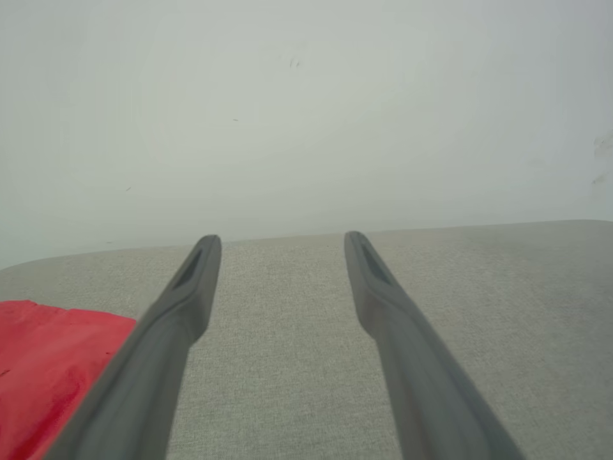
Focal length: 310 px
Pixel (600, 262) appears at a camera distance of 421 mm.
Measured from the camera, pixel (396, 191) is 664 mm away.
The front-to-back separation from pixel (29, 345) back to pixel (64, 198) is 294 mm.
For pixel (401, 102) versus pixel (169, 305), the deeper object is pixel (401, 102).
